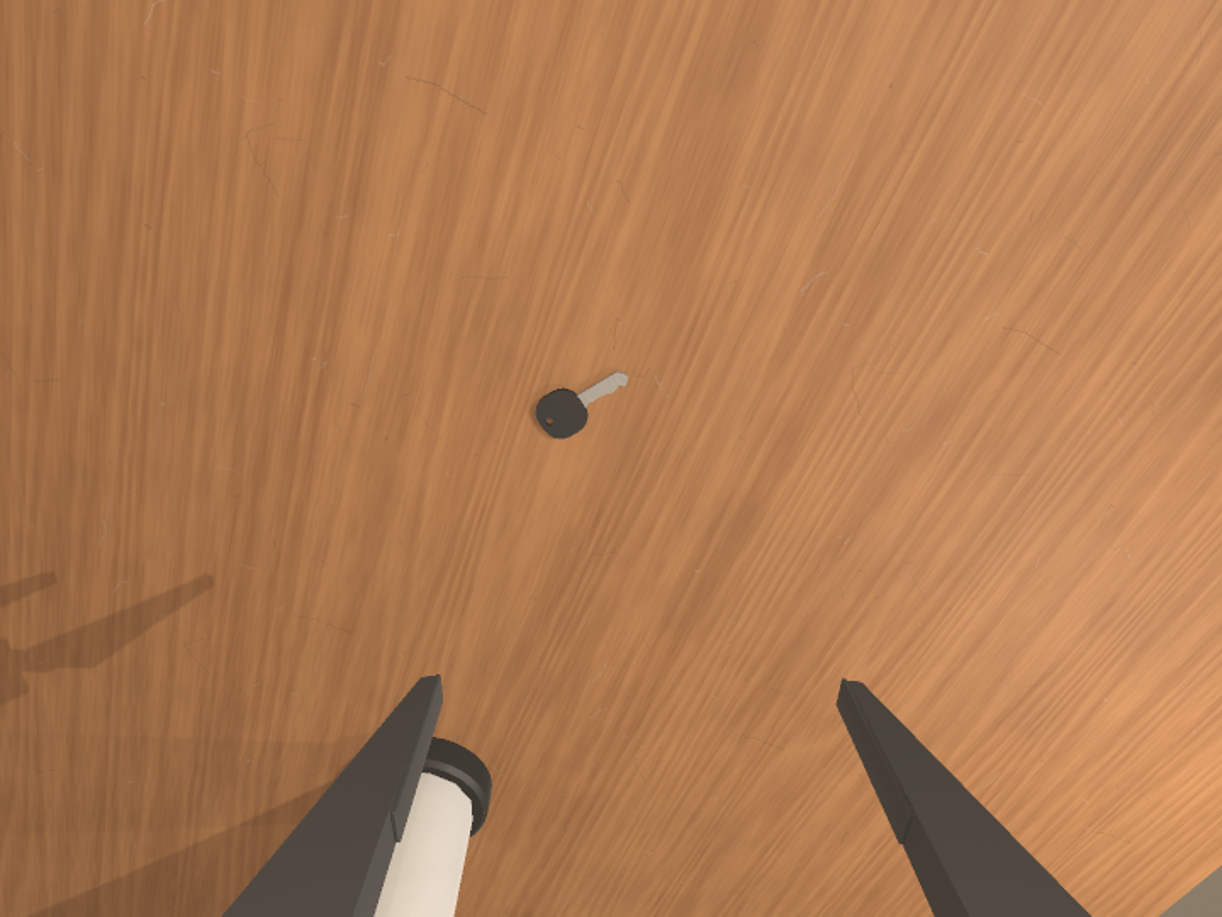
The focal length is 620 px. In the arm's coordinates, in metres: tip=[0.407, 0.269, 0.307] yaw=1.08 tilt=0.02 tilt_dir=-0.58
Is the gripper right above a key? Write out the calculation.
Key: at (572, 406)
Spot straight below the gripper: (616, 356)
Gap right in the image ≈ -0.020 m
Gap up in the image ≈ -0.026 m
Image right, in the arm's axes = (cos(yaw), sin(yaw)) = (cos(1.08), sin(1.08)) = (0.471, 0.882)
Image up, in the arm's axes = (-sin(yaw), cos(yaw)) = (-0.882, 0.471)
Move = gap right × image right + gap up × image up = -0.020 × (0.471, 0.882) + (-0.026) × (-0.882, 0.471) = (0.014, -0.030) m
New position = tip + move = (0.407, 0.269) + (0.014, -0.030) = (0.421, 0.239) m
Distance to move = √(0.014² + (-0.030)²) = 0.033 m
Lined up (within 0.02 m)? 0.033 ≥ 0.02, so no
